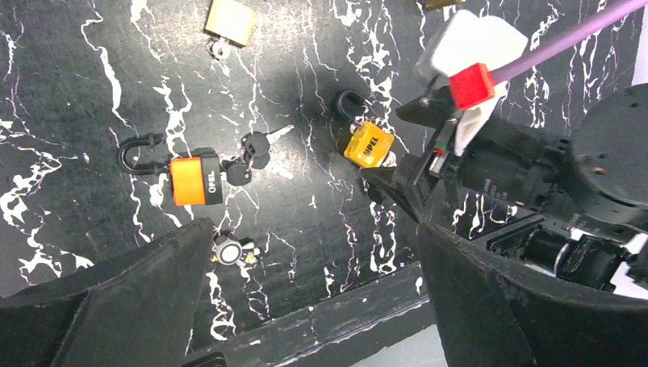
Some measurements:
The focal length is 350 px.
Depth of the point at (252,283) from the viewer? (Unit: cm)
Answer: 38.5cm
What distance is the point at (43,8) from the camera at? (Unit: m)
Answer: 0.251m
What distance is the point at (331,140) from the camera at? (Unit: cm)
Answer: 37.9cm
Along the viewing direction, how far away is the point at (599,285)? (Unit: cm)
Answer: 45.3cm
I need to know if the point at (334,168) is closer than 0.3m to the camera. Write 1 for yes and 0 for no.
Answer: 0
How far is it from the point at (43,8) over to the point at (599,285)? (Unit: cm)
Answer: 65.6cm
